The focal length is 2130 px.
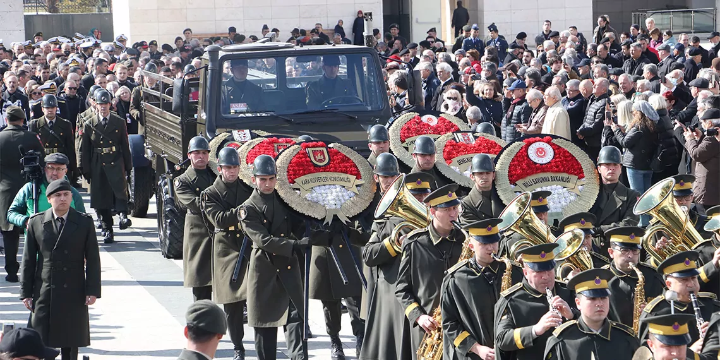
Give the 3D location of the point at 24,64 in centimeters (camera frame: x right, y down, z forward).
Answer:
(-678, -233, 4303)

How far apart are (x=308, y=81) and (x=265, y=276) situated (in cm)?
688

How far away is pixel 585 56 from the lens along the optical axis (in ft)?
147

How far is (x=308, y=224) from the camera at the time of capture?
55.2ft

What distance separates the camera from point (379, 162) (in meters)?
16.5

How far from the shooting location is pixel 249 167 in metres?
18.7

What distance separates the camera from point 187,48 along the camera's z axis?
52.1m

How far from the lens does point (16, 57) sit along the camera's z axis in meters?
52.3

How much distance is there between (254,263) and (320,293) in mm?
712

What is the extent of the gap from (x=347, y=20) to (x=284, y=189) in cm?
5264

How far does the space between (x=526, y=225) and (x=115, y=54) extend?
4351 cm

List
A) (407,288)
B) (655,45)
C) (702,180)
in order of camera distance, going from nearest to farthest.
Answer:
(407,288) → (702,180) → (655,45)

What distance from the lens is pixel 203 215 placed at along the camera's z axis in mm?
18687

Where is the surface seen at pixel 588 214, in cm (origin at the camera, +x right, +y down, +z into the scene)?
(159, 24, 1480)

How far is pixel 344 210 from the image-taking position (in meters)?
16.8

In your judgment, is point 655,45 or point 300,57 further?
point 655,45

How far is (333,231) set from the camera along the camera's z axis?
1667 cm

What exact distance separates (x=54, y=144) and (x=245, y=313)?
8.45 metres

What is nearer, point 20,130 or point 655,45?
point 20,130

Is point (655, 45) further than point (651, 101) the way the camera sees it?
Yes

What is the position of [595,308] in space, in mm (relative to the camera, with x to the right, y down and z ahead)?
(1192, 650, 10742)

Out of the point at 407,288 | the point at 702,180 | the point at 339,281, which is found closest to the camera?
the point at 407,288

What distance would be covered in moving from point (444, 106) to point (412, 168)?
882cm
